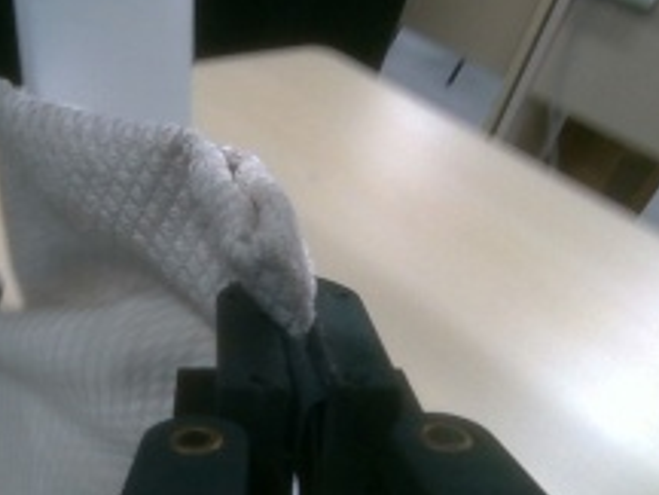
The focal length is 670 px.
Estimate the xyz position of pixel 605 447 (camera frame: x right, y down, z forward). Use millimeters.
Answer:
(128, 95, 331)

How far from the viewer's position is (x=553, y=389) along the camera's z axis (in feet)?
1.166

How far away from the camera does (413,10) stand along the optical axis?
1.940 metres

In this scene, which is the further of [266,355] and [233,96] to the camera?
[233,96]

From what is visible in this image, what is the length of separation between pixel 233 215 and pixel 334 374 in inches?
1.22

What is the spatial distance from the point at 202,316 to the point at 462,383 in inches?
9.94

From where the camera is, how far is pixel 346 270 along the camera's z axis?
0.389 meters

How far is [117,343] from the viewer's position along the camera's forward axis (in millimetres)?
118

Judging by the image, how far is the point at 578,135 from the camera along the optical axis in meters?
1.966

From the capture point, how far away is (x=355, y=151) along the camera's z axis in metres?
0.520

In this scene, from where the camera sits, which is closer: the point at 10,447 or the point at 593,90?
the point at 10,447

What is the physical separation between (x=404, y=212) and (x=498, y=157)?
152mm

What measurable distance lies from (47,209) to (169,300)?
38mm

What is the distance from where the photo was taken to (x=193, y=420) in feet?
0.229

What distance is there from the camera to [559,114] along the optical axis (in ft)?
6.282

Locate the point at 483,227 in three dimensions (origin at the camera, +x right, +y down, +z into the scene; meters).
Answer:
(0.102, -0.013, 0.474)

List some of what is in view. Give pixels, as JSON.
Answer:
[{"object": "stem", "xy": [102, 4]}]

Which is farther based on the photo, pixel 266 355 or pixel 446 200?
pixel 446 200
